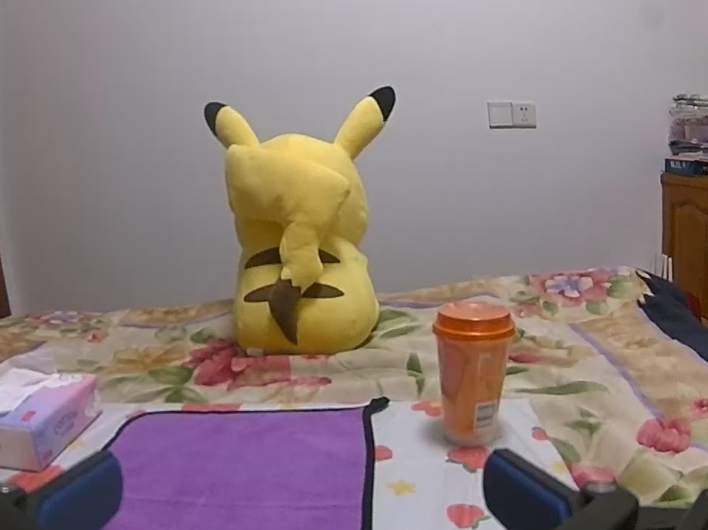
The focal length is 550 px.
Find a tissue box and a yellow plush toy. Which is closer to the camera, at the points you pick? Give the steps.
Tissue box: pixel (29, 437), depth ≈ 51.1 cm
Yellow plush toy: pixel (295, 190), depth ≈ 79.1 cm
Depths: 51.1 < 79.1
Answer: tissue box
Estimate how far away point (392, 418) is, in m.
0.609
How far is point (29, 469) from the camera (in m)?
0.523
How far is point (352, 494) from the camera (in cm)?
46.2
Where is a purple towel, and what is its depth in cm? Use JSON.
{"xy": [238, 480], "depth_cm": 49.6}
